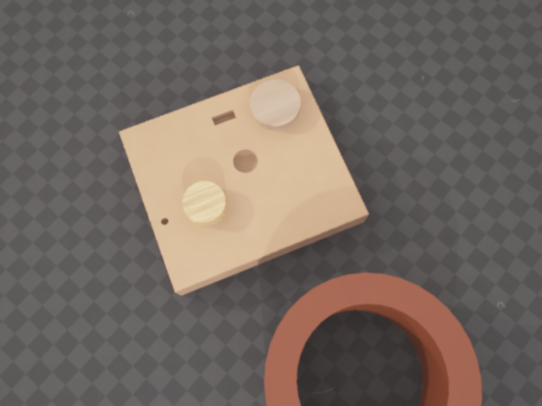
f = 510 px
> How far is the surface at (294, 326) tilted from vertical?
~90 degrees
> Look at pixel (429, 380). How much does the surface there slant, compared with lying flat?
~90 degrees
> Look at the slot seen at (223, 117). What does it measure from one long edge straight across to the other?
~0.6 centimeters
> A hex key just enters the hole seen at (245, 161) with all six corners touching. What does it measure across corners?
~1.6 centimeters
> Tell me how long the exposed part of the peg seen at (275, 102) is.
~0.7 centimeters
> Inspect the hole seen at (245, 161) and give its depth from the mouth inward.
~0.7 centimeters
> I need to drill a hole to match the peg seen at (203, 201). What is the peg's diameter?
~2.5 centimeters
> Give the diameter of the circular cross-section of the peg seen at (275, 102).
~3.2 centimeters
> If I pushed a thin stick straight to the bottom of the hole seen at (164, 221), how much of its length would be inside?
~0.5 centimeters
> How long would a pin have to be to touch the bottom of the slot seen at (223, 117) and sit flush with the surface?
~0.7 centimeters
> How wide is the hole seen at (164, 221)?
~0.5 centimeters
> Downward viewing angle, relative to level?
~74 degrees
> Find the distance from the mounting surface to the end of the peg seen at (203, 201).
~0.9 centimeters
